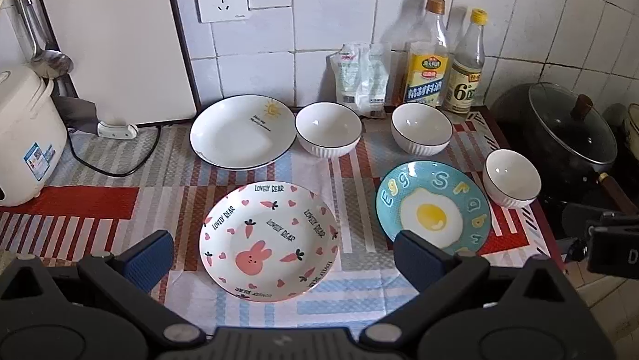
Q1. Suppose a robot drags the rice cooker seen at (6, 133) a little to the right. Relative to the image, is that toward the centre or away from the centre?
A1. toward the centre

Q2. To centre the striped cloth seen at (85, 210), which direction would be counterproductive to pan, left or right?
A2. right

